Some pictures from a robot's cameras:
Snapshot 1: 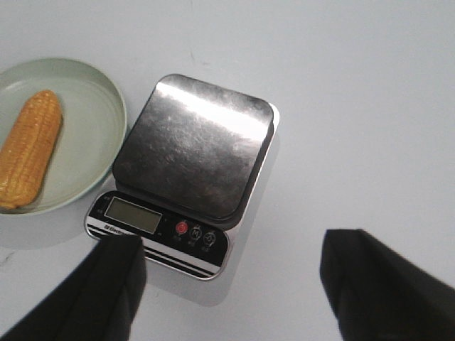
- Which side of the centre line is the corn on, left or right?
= left
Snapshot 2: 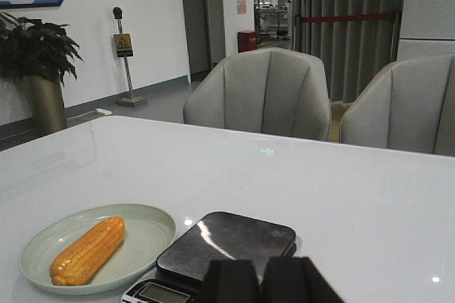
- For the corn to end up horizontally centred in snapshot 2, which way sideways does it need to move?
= right
